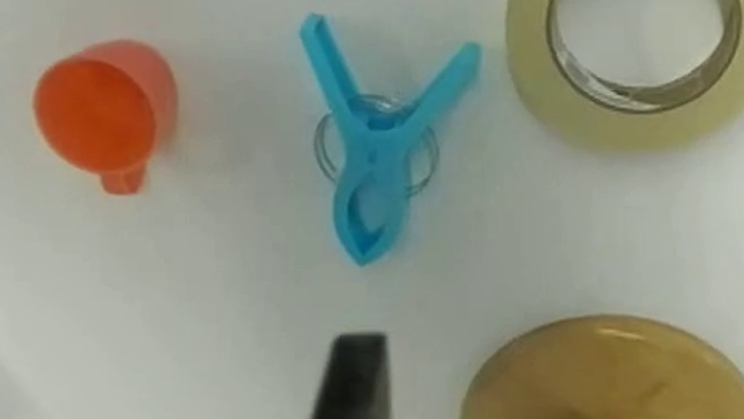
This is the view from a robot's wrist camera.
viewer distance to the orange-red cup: 20.7 inches
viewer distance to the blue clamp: 21.2 inches
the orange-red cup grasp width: 2.3 inches
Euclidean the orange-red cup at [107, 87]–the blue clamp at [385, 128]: 4.9 inches
